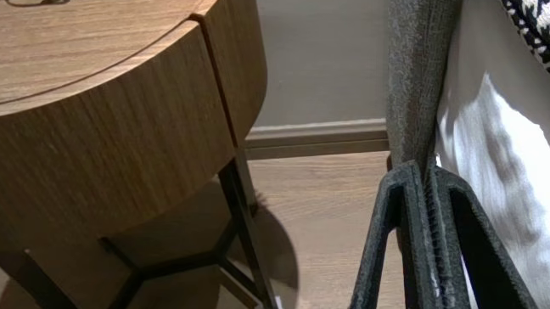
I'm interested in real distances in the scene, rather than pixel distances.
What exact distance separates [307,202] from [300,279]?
0.16 metres

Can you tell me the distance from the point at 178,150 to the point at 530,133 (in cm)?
31.5

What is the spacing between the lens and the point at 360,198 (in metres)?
1.01

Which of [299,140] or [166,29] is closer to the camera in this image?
[166,29]

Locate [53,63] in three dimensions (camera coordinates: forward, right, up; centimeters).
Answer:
(45.6, -16.6, 6.8)

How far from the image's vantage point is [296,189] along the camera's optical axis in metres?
1.04

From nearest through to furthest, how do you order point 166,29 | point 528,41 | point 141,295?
point 528,41
point 166,29
point 141,295

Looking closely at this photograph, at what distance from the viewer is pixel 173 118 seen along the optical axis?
503 millimetres

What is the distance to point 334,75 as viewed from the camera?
1036mm

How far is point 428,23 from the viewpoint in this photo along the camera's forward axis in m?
0.59

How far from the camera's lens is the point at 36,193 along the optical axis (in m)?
0.49

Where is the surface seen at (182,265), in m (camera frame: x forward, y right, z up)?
(0.955, -0.154, -0.190)

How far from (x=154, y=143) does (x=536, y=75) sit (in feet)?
1.06

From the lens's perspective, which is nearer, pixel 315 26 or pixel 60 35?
pixel 60 35

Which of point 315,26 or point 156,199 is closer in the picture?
point 156,199

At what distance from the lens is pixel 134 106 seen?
470 millimetres

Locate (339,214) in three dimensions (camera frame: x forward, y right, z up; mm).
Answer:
(991, 119, -110)

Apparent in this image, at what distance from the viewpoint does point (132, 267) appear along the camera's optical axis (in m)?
0.97

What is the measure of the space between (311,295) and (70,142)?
541mm

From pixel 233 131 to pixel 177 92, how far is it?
9.9 cm

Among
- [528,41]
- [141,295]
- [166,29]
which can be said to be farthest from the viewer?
[141,295]

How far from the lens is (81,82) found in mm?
440

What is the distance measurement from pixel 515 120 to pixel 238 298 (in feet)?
2.11
